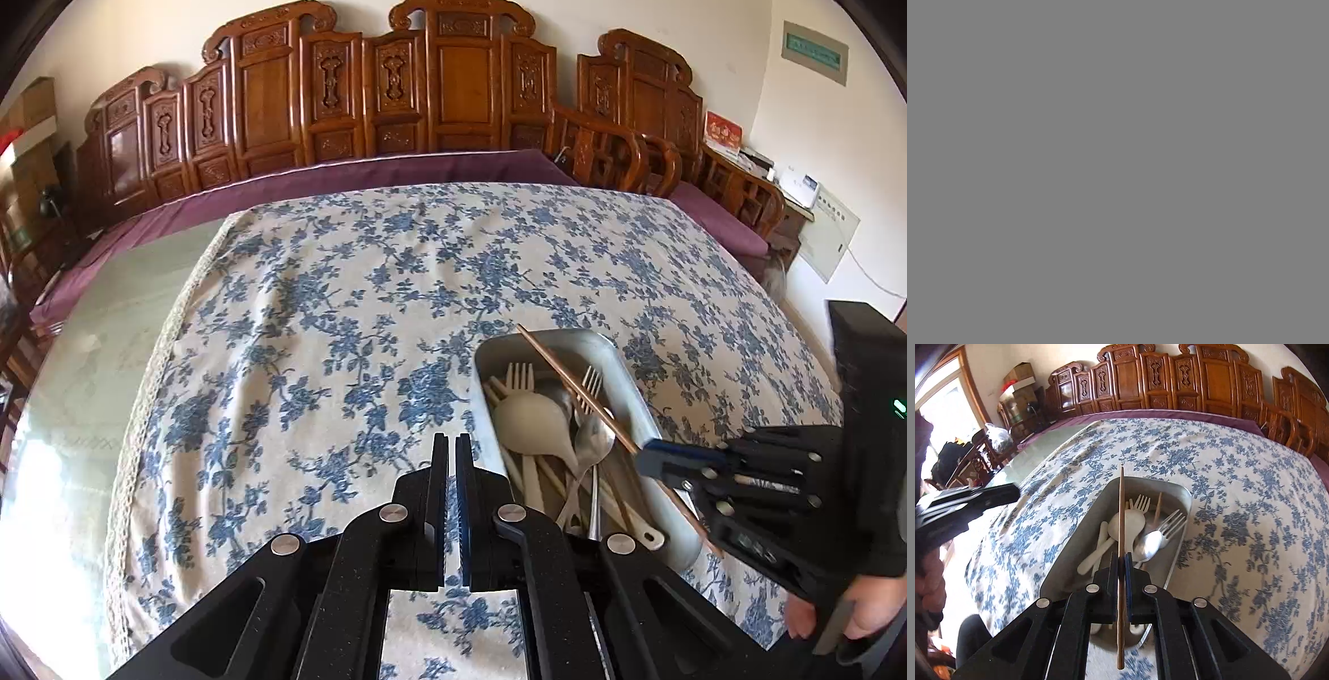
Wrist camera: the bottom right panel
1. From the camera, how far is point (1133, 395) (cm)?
100.2 cm
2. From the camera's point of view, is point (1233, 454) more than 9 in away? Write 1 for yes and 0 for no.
1
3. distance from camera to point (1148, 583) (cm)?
8.8 cm
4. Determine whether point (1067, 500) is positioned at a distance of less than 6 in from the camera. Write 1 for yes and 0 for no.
0
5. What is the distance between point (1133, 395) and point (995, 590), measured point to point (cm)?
142.5 cm
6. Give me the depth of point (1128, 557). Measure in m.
0.112 m
